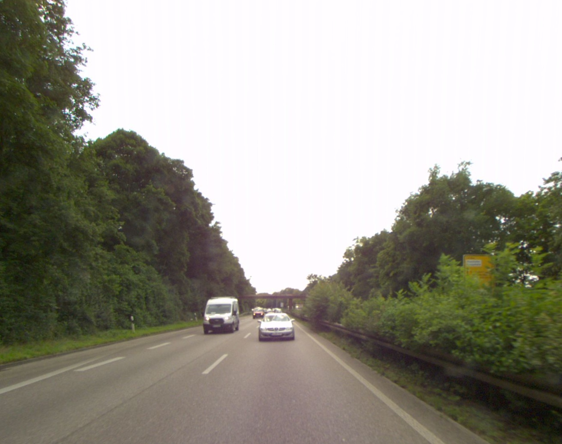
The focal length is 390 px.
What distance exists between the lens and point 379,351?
418 inches

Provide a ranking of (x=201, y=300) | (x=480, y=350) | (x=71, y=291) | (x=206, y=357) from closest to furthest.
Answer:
(x=480, y=350), (x=206, y=357), (x=71, y=291), (x=201, y=300)

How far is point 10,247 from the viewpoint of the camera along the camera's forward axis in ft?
55.0

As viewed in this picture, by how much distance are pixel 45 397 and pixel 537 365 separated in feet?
28.0

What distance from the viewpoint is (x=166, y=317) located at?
1409 inches

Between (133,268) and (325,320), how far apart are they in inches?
775

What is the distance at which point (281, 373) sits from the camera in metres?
9.39

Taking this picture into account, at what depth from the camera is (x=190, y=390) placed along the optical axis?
25.0 ft

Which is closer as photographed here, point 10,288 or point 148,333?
point 10,288

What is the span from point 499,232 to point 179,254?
39309 mm

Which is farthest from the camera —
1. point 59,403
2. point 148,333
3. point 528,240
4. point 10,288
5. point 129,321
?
point 528,240

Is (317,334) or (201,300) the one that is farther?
(201,300)

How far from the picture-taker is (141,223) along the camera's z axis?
3934cm

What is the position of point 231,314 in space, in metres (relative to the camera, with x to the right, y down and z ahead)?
(-3.30, 6.23, 25.42)

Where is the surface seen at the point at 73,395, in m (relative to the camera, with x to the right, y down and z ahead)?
(-4.32, 3.56, 7.42)

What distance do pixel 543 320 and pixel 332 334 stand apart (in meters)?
16.2

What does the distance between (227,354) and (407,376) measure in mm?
7373

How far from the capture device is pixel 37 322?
58.2 feet

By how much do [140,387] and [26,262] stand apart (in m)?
13.8

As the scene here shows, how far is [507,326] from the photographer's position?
459 centimetres

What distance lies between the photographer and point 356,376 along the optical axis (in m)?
8.73

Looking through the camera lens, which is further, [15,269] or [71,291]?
[71,291]

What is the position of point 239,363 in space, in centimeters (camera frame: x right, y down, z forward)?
(-127, 430, 1123)
